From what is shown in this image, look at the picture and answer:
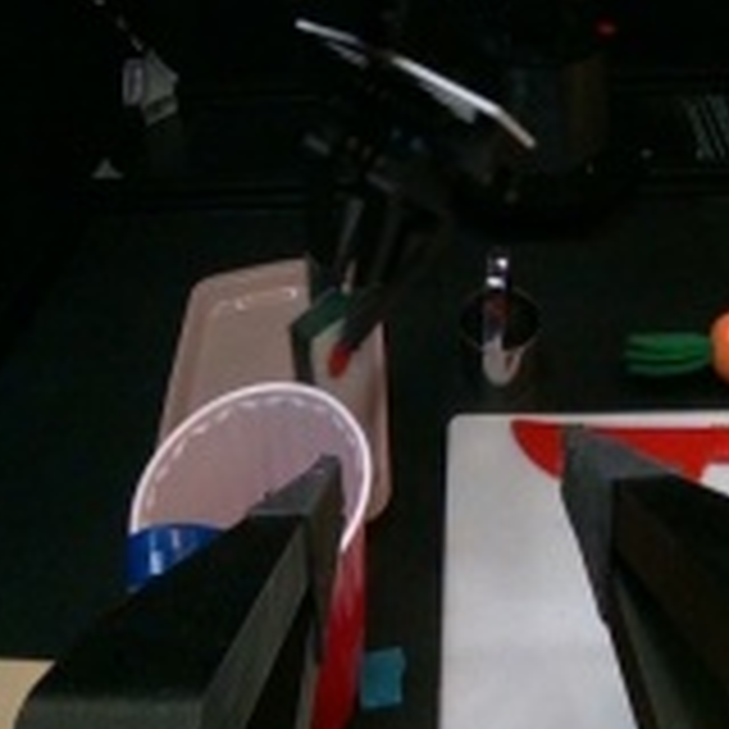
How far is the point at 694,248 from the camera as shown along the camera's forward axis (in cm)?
46.5

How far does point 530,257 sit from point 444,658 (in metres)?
0.244

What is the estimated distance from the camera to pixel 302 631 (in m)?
0.125

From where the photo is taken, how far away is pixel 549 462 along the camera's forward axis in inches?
14.49

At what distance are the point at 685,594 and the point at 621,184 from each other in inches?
17.43

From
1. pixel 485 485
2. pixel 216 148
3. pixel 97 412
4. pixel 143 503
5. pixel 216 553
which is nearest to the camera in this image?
pixel 216 553

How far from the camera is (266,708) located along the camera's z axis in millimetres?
116

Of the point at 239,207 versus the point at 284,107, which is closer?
the point at 239,207

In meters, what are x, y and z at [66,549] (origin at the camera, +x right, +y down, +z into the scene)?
(-0.155, 0.073, 0.384)

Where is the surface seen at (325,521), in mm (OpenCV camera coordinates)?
(-7, 23, 137)

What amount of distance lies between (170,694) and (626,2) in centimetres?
62.2

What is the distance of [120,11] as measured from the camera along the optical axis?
628 mm

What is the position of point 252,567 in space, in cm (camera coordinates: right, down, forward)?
(-1.6, 2.2, 10.5)

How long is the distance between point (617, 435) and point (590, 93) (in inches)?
8.33

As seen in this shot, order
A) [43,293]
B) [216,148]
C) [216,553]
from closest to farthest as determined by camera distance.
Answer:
[216,553] → [43,293] → [216,148]

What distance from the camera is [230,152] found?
62.2 centimetres

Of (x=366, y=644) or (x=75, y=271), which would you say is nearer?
(x=366, y=644)

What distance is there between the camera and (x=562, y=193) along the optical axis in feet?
1.601

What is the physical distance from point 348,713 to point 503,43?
367mm

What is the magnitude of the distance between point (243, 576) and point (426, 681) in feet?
0.739

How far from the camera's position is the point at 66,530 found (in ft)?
1.287

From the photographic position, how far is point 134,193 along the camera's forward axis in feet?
1.913

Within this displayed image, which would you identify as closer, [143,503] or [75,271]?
[143,503]
